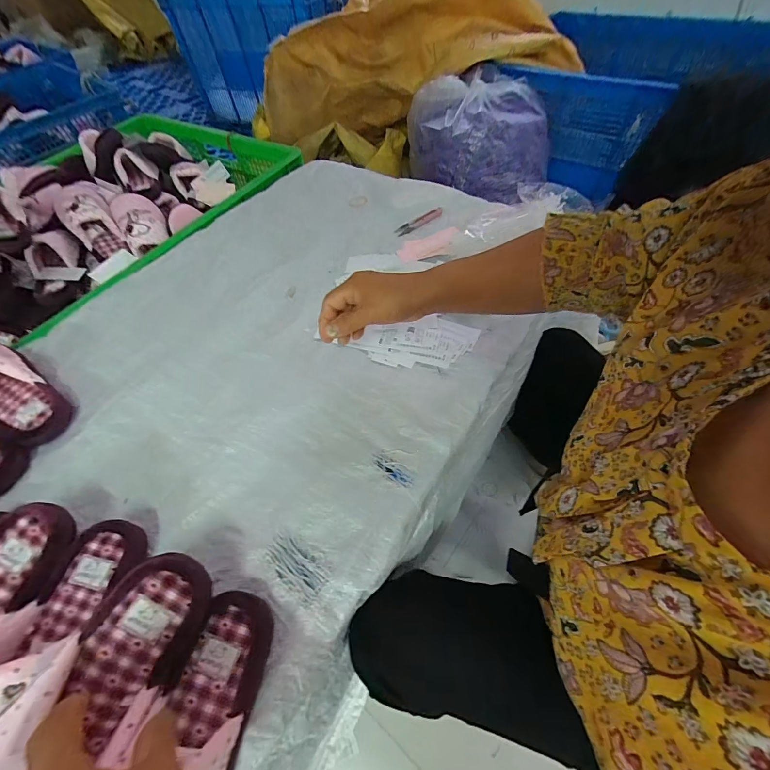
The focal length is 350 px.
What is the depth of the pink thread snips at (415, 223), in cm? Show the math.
Opposite edges: (396, 234), (442, 209)
True span ~ 10.2 cm
Span in pixels = sqrt((442 - 396)**2 + (234 - 209)**2) = 52 px
Depth = focal length * true span / span in pixels = 350 * 10.2 / 52 = 68.7 cm
